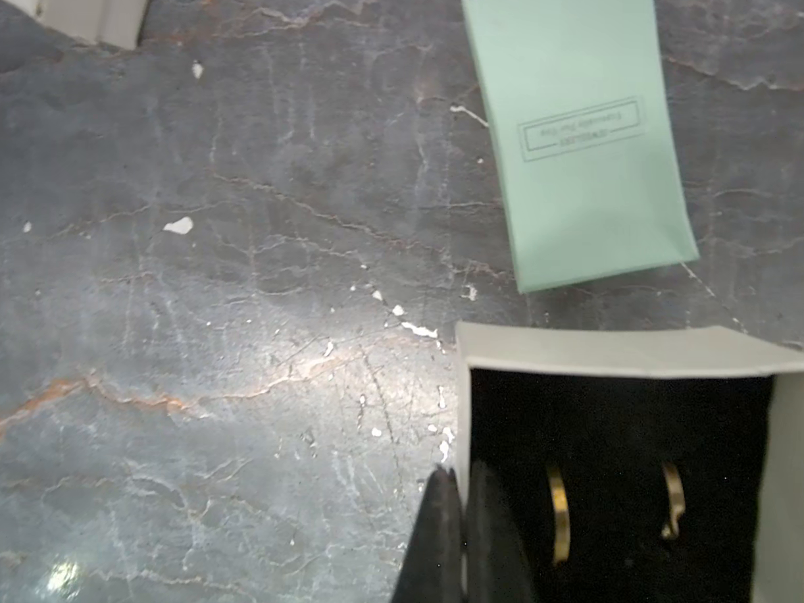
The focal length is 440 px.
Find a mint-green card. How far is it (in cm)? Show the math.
Location: (579, 118)
Edge pixels: (492, 137), (666, 104)
Size in pixels = sqrt((666 - 492)^2 + (137 - 104)^2) = 177 px
Physical size: about 4.8 cm
Depth = focal length * physical size / size in pixels = 440 * 4.8 / 177 = 11.9 cm
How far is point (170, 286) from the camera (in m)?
0.171
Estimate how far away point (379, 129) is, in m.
0.157
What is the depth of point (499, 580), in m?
0.063
